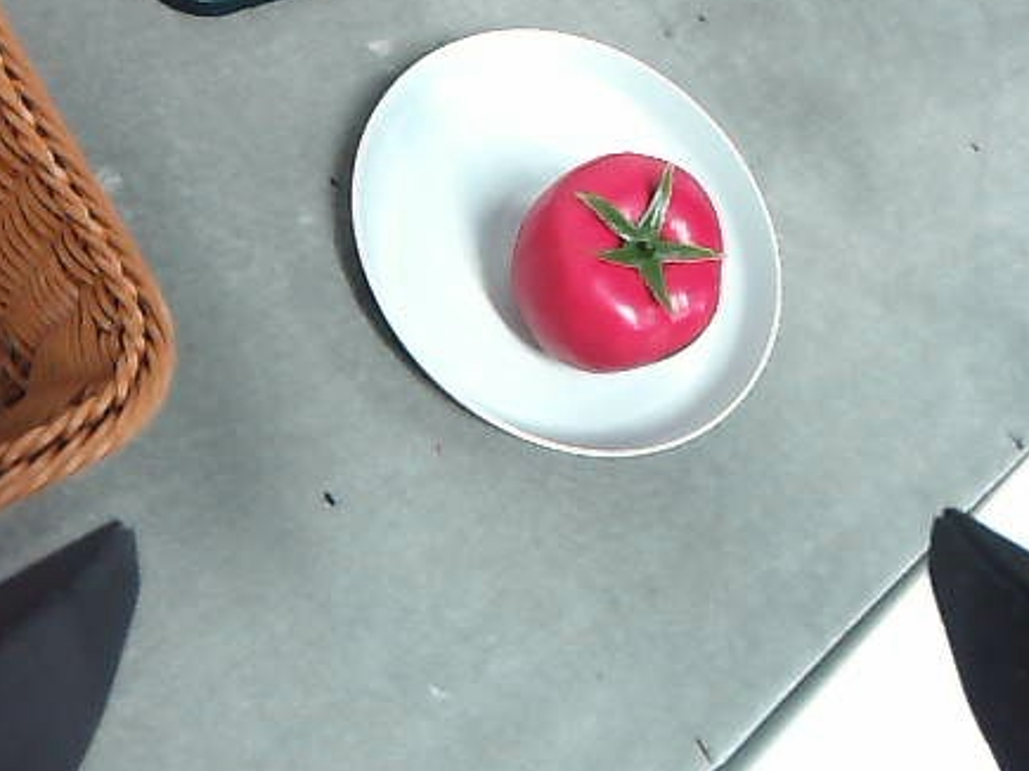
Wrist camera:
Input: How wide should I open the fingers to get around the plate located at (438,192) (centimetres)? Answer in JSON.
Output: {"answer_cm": 18.9}
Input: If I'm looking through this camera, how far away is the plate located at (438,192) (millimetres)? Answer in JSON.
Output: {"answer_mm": 430}
